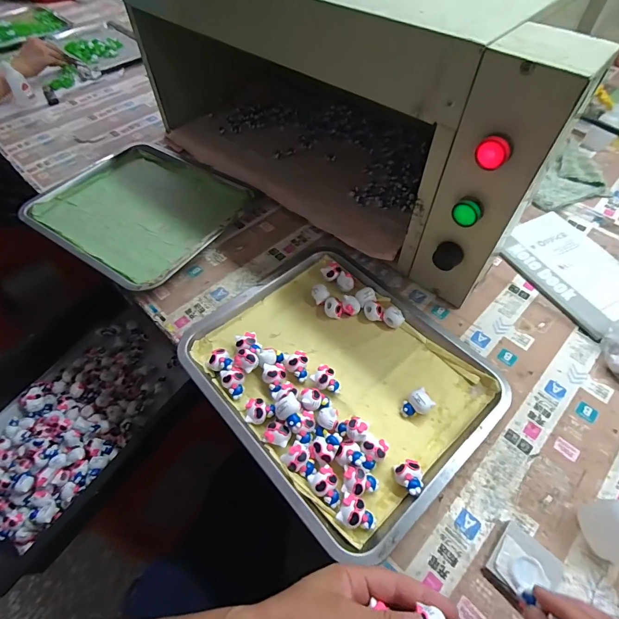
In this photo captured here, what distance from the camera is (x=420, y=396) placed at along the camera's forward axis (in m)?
0.38

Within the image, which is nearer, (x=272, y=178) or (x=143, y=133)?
(x=272, y=178)

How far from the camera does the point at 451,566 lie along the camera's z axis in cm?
32.0

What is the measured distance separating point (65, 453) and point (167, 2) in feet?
2.23

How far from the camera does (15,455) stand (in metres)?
0.58

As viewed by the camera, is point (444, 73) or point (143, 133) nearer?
point (444, 73)

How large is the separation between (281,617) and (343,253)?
16.16 inches

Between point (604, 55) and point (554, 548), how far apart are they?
0.41 m

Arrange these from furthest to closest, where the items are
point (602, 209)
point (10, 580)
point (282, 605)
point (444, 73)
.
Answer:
point (602, 209)
point (10, 580)
point (444, 73)
point (282, 605)

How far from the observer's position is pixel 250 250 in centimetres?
53.9

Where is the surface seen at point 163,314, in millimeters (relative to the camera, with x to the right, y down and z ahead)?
(-187, 7, 469)

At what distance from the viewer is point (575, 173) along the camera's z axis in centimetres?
61.7

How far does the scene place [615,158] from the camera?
26.42 inches

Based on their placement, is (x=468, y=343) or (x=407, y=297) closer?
(x=468, y=343)

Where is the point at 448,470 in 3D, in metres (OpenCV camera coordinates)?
(0.131, 0.153, 0.347)

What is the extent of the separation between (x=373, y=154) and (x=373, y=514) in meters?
0.56

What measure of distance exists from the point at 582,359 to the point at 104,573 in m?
1.13

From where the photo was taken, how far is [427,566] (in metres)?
0.32

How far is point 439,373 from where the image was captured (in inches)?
16.68

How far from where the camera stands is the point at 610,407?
16.11 inches

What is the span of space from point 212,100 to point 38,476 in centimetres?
72.0

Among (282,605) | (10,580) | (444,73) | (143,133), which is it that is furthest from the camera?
(143,133)

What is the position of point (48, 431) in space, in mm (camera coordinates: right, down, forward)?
(-418, 196, 589)
